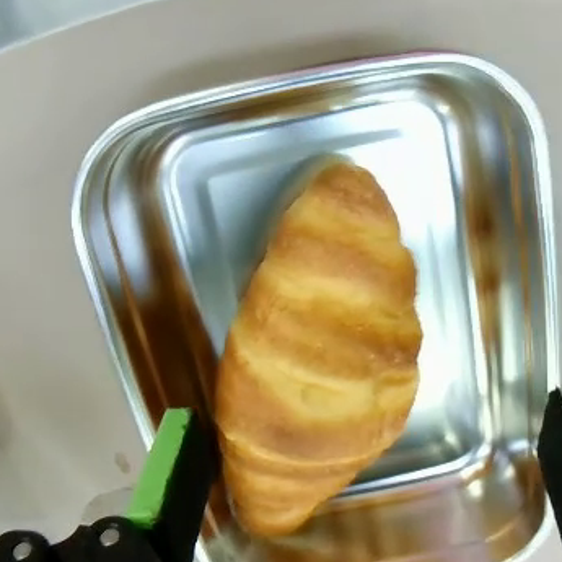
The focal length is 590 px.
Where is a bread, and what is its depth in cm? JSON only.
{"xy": [320, 341], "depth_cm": 17.5}
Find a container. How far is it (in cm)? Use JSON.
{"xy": [525, 183], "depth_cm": 15.8}
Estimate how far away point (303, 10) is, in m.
0.184
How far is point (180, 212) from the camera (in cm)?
19.7
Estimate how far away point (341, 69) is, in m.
0.140
